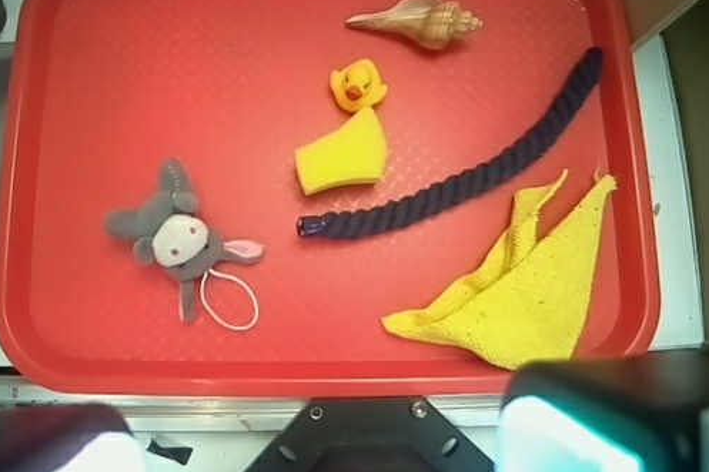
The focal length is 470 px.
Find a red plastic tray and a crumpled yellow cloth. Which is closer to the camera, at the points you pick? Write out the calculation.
Red plastic tray: pixel (150, 22), depth ≈ 31.5 cm
Crumpled yellow cloth: pixel (522, 284), depth ≈ 27.9 cm
Comparison: 27.9 < 31.5
Closer to the camera: crumpled yellow cloth
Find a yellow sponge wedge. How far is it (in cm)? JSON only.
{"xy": [341, 156], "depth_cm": 27.6}
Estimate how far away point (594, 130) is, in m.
0.312
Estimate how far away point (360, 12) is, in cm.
31.7
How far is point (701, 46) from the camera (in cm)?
30.2
